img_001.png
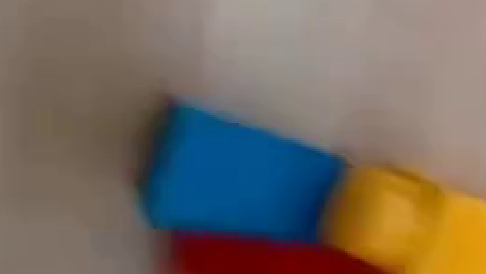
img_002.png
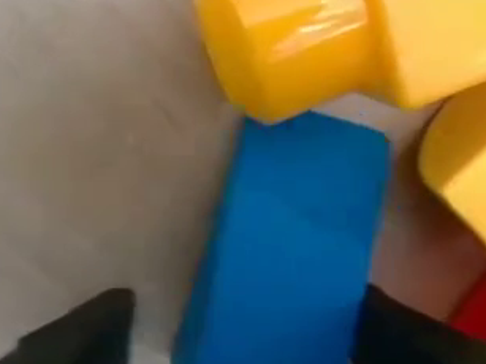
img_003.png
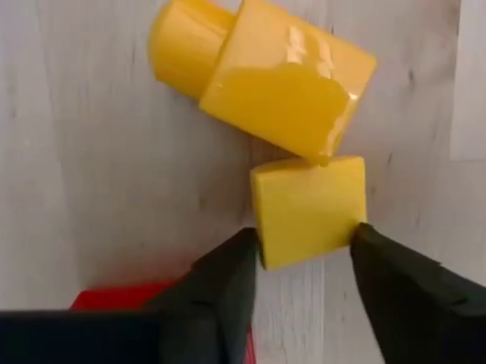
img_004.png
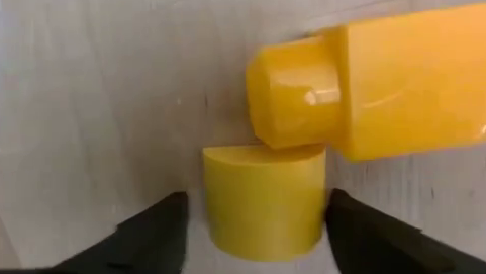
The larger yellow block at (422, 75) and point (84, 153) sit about 9.2 cm from each other.
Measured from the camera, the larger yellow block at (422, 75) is 6.8 cm away.
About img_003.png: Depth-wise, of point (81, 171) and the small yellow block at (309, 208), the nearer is the small yellow block at (309, 208).
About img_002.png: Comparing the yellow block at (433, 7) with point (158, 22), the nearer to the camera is the yellow block at (433, 7).
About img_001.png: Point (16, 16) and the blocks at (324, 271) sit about 10.3 cm from each other.
